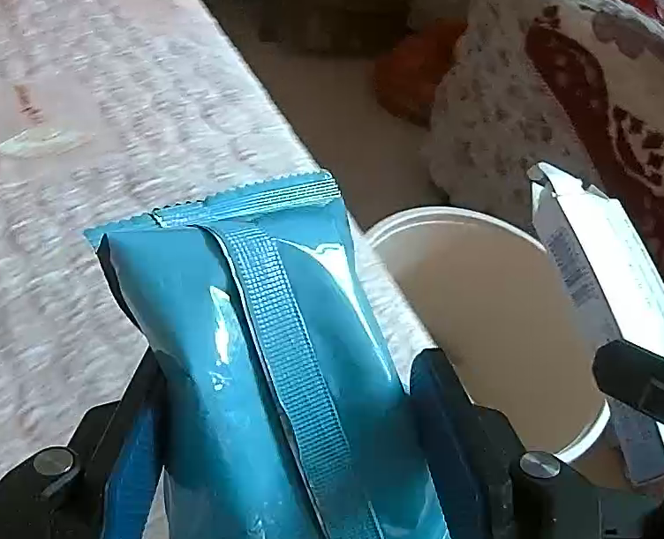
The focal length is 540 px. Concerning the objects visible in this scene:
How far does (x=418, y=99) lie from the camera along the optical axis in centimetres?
124.9

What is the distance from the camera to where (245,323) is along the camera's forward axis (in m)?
0.107

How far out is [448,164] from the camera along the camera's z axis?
1040 millimetres

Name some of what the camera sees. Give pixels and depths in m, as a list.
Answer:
- shiny blue plastic snack packet (296, 430): 0.104 m

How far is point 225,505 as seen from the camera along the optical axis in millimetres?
97

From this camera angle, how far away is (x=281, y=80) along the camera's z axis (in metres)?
1.296

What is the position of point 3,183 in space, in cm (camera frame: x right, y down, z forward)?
(-20.8, -5.2, 29.8)

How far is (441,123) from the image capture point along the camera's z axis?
1029mm

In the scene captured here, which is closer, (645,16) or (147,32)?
(147,32)

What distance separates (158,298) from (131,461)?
3.3 cm

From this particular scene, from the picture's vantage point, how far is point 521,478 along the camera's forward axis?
78 mm

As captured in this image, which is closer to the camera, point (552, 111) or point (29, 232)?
point (29, 232)

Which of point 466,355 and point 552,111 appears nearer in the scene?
point 466,355

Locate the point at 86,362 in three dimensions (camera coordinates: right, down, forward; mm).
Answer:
(-116, 46, 240)

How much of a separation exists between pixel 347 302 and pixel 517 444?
47mm

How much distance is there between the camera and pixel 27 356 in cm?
23.2

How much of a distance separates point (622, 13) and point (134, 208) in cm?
76.4

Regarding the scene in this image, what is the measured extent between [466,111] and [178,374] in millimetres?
947
